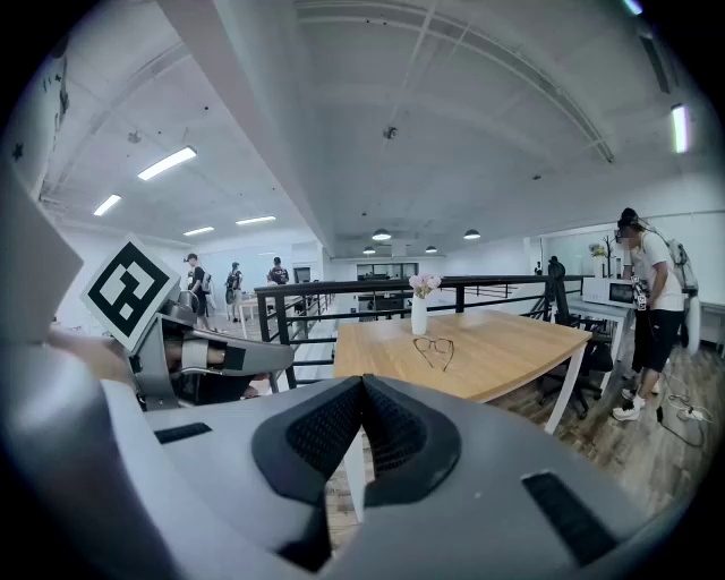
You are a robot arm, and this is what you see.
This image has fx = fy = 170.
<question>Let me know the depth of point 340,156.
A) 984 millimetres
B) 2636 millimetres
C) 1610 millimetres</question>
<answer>B) 2636 millimetres</answer>
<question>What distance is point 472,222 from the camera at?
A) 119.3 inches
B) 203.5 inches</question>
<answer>B) 203.5 inches</answer>
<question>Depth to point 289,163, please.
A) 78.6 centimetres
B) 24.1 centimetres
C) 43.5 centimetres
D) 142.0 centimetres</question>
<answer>D) 142.0 centimetres</answer>
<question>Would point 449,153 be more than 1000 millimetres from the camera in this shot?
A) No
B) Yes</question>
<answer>B) Yes</answer>
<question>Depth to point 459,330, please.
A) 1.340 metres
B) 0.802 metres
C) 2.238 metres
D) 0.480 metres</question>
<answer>B) 0.802 metres</answer>
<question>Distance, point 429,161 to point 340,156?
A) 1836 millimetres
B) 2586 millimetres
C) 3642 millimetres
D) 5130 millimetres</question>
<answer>A) 1836 millimetres</answer>
